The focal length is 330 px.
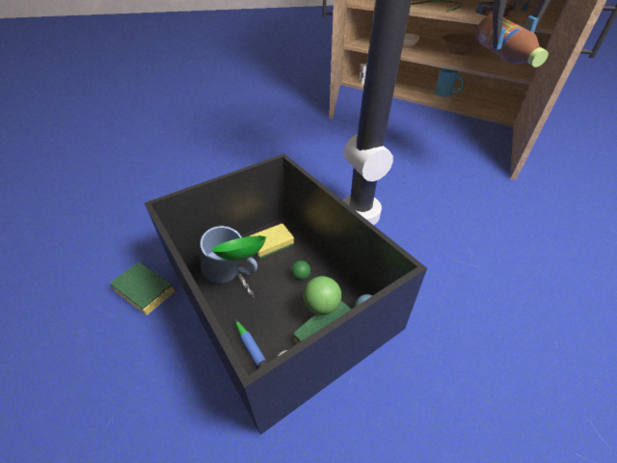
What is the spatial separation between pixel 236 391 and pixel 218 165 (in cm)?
68.0

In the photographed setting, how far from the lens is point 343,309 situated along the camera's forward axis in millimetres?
606

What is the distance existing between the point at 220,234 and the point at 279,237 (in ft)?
0.455

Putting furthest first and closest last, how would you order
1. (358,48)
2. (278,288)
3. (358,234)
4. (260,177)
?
1. (358,48)
2. (260,177)
3. (278,288)
4. (358,234)

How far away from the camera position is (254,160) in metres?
1.032

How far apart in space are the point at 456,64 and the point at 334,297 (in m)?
1.080

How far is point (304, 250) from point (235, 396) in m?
0.330

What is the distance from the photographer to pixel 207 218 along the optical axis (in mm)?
701

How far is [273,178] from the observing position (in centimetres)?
74.4

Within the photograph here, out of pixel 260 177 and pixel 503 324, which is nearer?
pixel 503 324

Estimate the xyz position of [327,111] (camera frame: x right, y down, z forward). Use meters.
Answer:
(0.072, -0.461, 1.288)

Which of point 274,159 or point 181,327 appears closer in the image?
point 181,327

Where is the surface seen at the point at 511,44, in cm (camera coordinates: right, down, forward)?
(40.2, -36.9, 66.3)

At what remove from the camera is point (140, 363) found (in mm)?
566

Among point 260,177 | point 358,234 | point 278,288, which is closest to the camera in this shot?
point 358,234

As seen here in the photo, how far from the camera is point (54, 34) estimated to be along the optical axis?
215.4 centimetres

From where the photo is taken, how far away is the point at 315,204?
0.684 meters

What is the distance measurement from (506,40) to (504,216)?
39.2 centimetres

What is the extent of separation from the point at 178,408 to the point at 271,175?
0.467 m

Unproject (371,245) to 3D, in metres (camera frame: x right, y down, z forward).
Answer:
(0.108, 0.024, 0.575)

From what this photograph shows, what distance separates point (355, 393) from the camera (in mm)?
529

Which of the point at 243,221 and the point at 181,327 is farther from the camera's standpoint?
the point at 243,221

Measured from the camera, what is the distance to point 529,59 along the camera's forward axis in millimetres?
644
